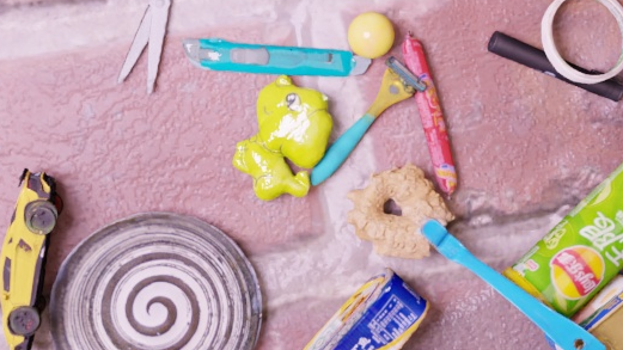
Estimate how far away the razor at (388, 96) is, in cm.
95.4
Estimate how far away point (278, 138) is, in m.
0.926
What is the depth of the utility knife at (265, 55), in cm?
94.7
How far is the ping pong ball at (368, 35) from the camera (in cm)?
94.5
